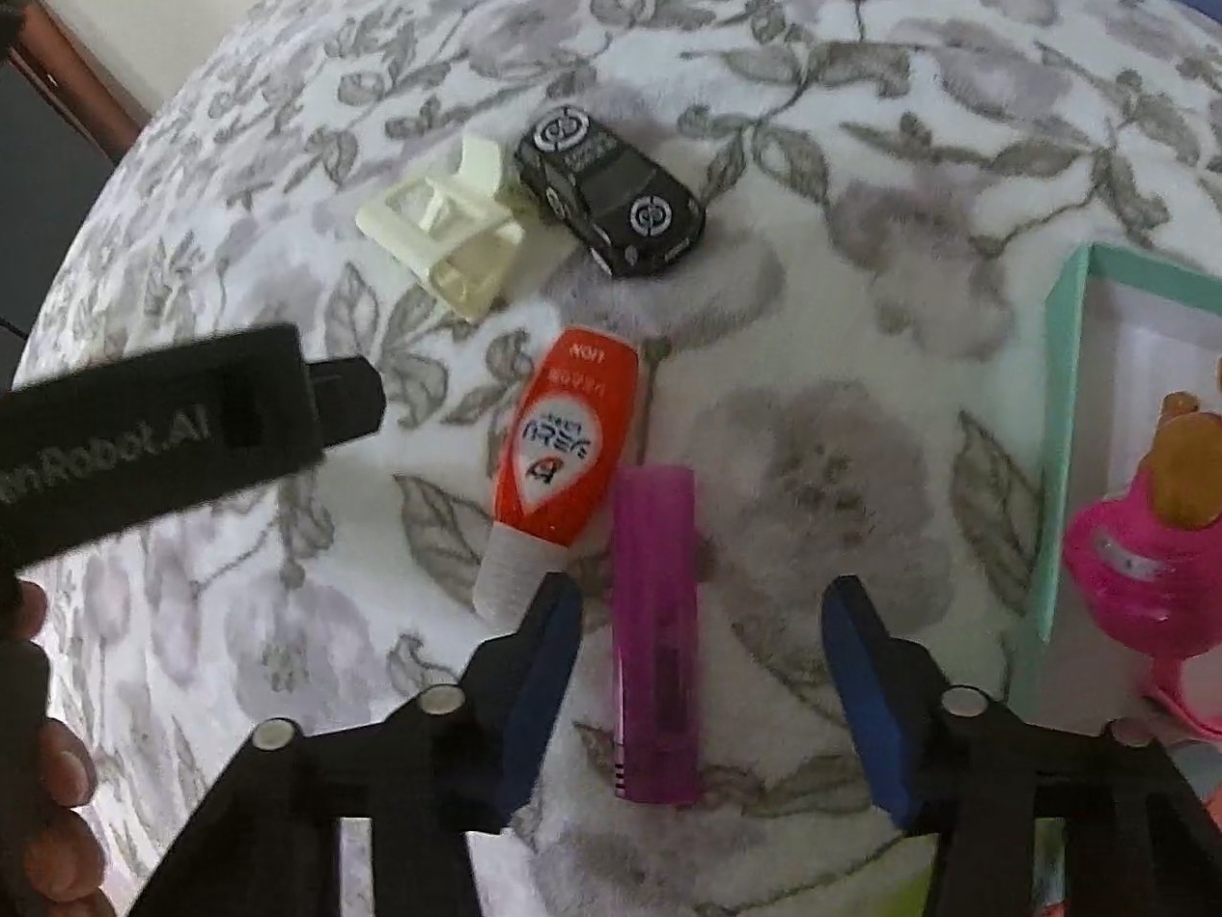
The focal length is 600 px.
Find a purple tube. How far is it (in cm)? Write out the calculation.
Pixel: (650, 501)
Opposite edges: (613, 636), (697, 635)
Span in the image = √((697 - 613)² + (636 - 635)²) = 84 px
True span ≈ 1.9 cm
Distance from the camera = focal length × true span / span in the image = 600 × 1.9 / 84 = 13.6 cm
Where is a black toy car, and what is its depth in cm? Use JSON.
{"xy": [597, 183], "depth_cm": 15.8}
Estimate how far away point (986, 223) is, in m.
0.159
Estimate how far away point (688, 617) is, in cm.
13.1
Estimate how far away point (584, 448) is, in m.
0.138
